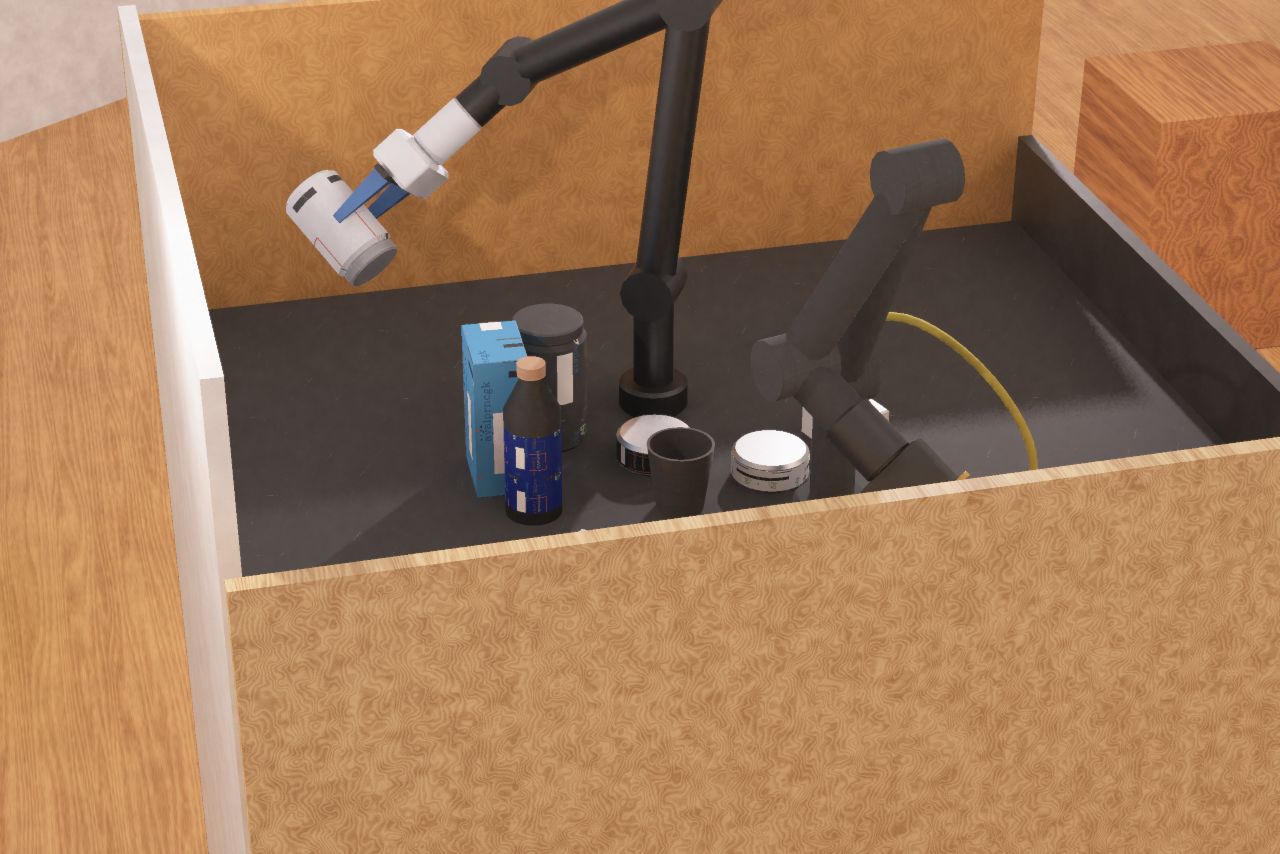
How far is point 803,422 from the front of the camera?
2.738 m

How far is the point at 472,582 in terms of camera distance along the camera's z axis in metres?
2.068

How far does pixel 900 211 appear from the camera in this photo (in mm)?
2247

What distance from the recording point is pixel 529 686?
2.136m

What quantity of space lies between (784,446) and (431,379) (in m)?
0.459

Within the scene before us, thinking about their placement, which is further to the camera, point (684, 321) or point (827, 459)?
point (684, 321)

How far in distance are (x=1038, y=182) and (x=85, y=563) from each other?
1838 millimetres

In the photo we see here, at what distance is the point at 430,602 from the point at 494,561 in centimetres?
6.5

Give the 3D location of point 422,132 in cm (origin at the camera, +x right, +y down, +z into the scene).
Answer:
(-24.8, -33.6, 276.9)

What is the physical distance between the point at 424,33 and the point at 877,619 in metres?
1.083

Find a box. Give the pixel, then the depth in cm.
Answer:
(488, 398), 256.3 cm

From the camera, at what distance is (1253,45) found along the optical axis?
485.4cm

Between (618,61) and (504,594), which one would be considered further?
(618,61)

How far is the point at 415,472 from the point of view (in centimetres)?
266.7

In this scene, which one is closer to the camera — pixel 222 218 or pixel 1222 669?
pixel 1222 669

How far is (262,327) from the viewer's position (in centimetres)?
296.9

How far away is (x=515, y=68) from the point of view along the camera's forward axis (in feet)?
8.974

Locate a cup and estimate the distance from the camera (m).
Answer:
(680, 470), 2.545 m

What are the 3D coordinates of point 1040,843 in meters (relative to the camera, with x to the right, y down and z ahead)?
(0.394, 0.410, 2.388)
